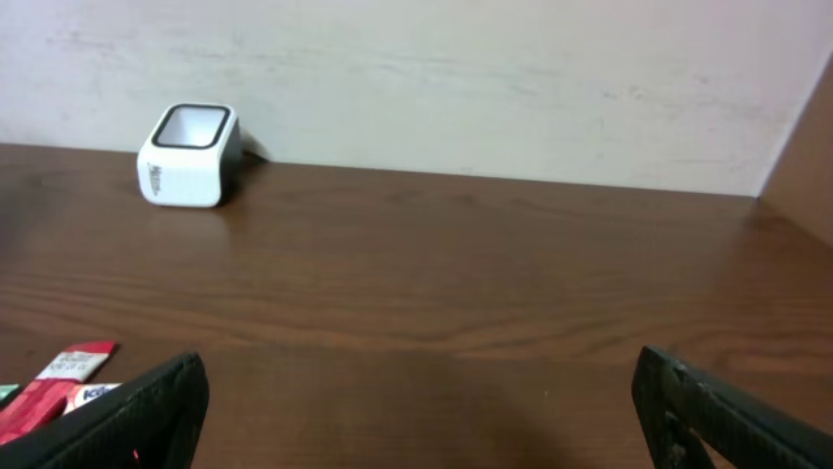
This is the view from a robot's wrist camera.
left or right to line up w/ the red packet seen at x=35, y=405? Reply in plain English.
With respect to the fingers, the red packet seen at x=35, y=405 is located on the left.

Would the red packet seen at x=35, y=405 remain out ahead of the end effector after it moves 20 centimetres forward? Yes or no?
no

